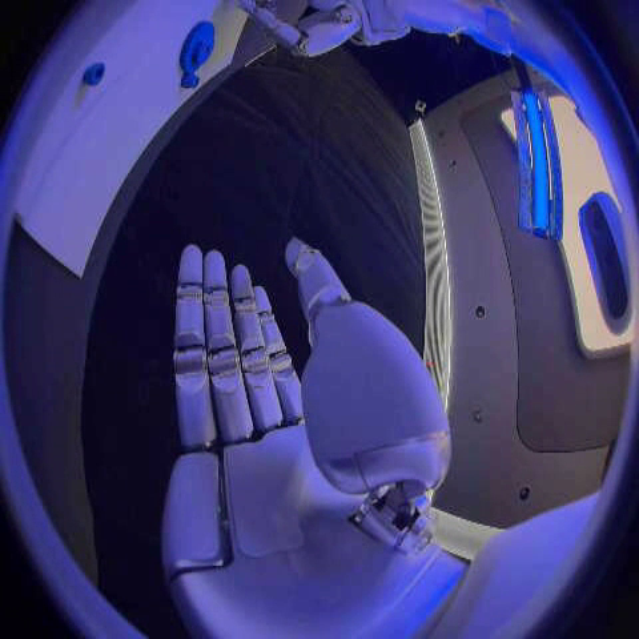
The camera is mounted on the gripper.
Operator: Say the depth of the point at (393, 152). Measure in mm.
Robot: around 1517 mm
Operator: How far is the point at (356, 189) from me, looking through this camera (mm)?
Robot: around 1072 mm
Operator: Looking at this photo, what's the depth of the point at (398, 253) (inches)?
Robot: around 53.4 in
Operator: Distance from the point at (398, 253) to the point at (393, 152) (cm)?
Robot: around 104.1 cm
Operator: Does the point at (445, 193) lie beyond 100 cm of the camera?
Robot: yes
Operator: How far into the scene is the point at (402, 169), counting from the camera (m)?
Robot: around 1.609 m
